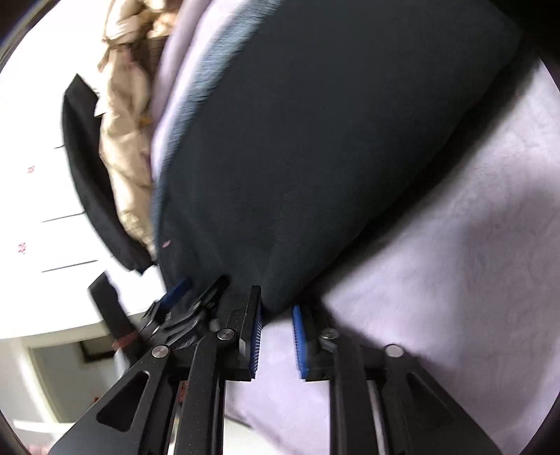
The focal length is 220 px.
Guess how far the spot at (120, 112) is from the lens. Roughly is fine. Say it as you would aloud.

Eleven inches

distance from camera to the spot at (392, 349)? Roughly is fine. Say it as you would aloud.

Three inches

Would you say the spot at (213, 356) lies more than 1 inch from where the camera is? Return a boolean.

True

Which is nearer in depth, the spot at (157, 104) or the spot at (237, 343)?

The spot at (237, 343)

